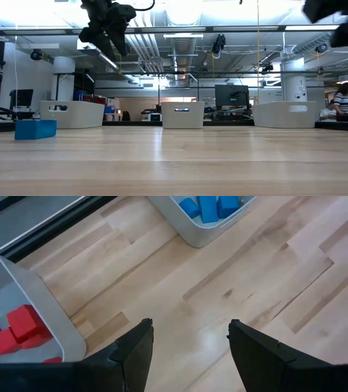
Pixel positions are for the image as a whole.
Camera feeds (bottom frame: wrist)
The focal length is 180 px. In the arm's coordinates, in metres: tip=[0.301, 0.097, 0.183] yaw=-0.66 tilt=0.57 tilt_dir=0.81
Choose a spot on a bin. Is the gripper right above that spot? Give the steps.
Bin: pixel (204, 234)
Where the gripper would land: (175, 331)
Error right in the image: about 0.040 m
Error up in the image: about 0.141 m
Image right, in the arm's axes = (cos(yaw), sin(yaw)) = (cos(-0.66), sin(-0.66)) = (0.790, -0.613)
Image up, in the arm's axes = (-sin(yaw), cos(yaw)) = (0.613, 0.790)
Move = error right * image right + error up * image up = 0.040 * (0.790, -0.613) + 0.141 * (0.613, 0.790) = (0.118, 0.087) m
New position = tip + move = (0.301, 0.097) + (0.118, 0.087) = (0.419, 0.184) m
Length of the move = sqrt(0.118^2 + 0.087^2) = 0.147 m
Lined up (within 0.02 m)? 0.147 >= 0.02, so no
